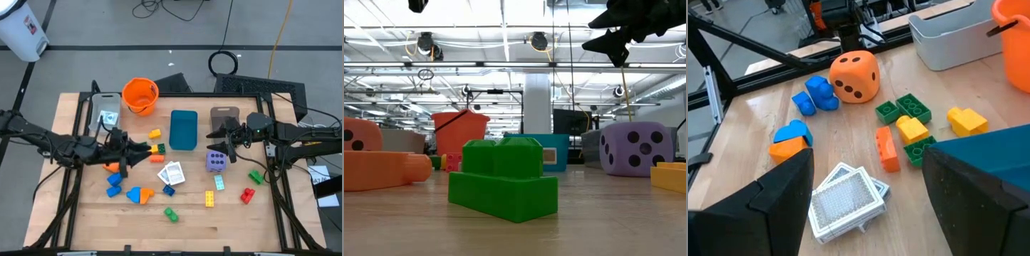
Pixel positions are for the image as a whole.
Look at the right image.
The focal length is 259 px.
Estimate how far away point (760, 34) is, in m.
3.690
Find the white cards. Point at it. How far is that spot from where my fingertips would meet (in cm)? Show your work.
Where the fingertips would meet: pixel (866, 158), depth ≈ 10.9 cm
White cards: pixel (845, 197), depth ≈ 32.6 cm
Forward = object depth − fingertip depth = 32.6 − 10.9 = 21.7 cm
Right of the fingertips ≈ -0.6 cm
Down from the fingertips ≈ 8.7 cm
Total distance = √(forward² + right² + down²) = √(21.7² + (-0.6)² + 8.7²) = 23.4 cm
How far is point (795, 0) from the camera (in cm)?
256.0
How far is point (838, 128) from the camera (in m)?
0.488
